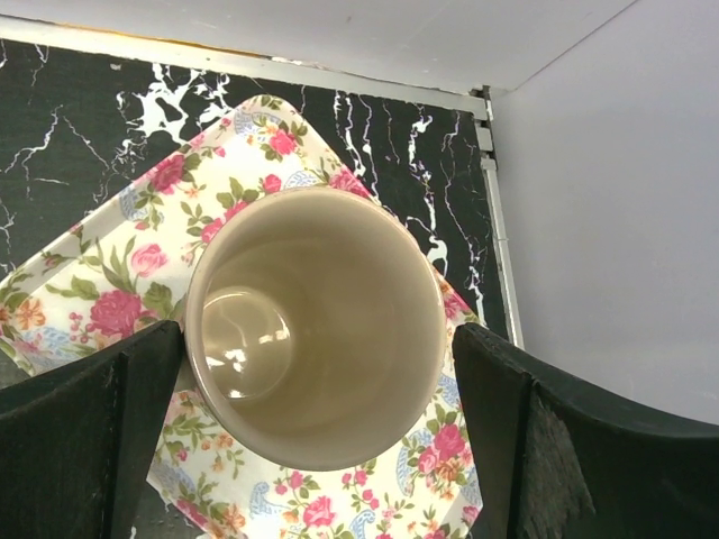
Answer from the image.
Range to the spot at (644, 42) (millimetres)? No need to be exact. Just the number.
344
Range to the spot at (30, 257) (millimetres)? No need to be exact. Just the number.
228
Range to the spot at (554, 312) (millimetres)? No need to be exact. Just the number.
409
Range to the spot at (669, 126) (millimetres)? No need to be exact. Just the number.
331
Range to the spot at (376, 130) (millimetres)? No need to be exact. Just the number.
365
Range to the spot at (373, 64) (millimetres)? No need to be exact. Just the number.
378
